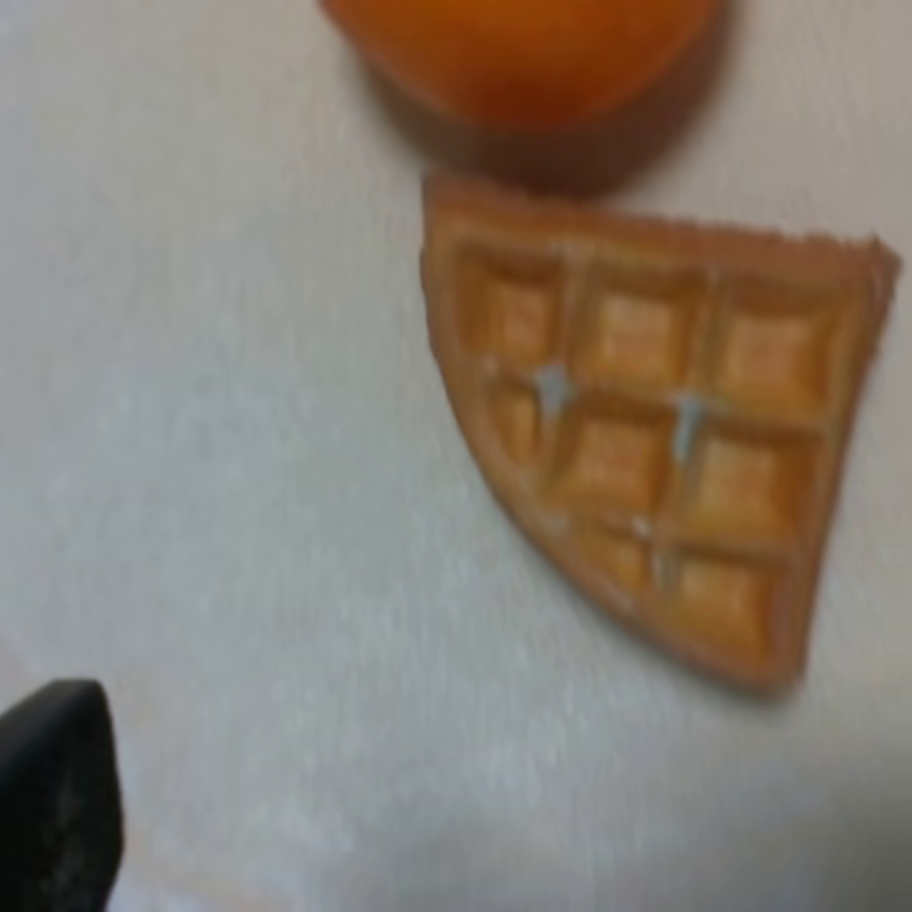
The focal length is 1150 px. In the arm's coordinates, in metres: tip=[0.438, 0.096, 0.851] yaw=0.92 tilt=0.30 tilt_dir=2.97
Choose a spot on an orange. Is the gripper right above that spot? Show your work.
Orange: at (521, 38)
Spot straight below the gripper: (589, 571)
Error right in the image ≈ -0.009 m
Error up in the image ≈ 0.083 m
Image right, in the arm's axes = (cos(yaw), sin(yaw)) = (cos(0.92), sin(0.92)) = (0.606, 0.796)
Image up, in the arm's axes = (-sin(yaw), cos(yaw)) = (-0.796, 0.606)
Move = error right · image right + error up · image up = -0.009 · (0.606, 0.796) + 0.083 · (-0.796, 0.606) = (-0.072, 0.043) m
Target = tip + move = (0.438, 0.096) + (-0.072, 0.043) = (0.366, 0.139) m
Distance to move = √((-0.072)² + 0.043²) = 0.084 m
Lined up (within 0.02 m)? 0.084 ≥ 0.02, so no
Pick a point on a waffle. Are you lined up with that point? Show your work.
Waffle: at (664, 466)
Spot straight below the gripper: (589, 571)
Error right in the image ≈ 0.012 m
Error up in the image ≈ 0.018 m
Image right, in the arm's axes = (cos(yaw), sin(yaw)) = (cos(0.92), sin(0.92)) = (0.606, 0.796)
Image up, in the arm's axes = (-sin(yaw), cos(yaw)) = (-0.796, 0.606)
Move = error right · image right + error up · image up = 0.012 · (0.606, 0.796) + 0.018 · (-0.796, 0.606) = (-0.007, 0.020) m
Target = tip + move = (0.438, 0.096) + (-0.007, 0.020) = (0.431, 0.116) m
Distance to move = √((-0.007)² + 0.020²) = 0.021 m
Lined up (within 0.02 m)? 0.021 ≥ 0.02, so no
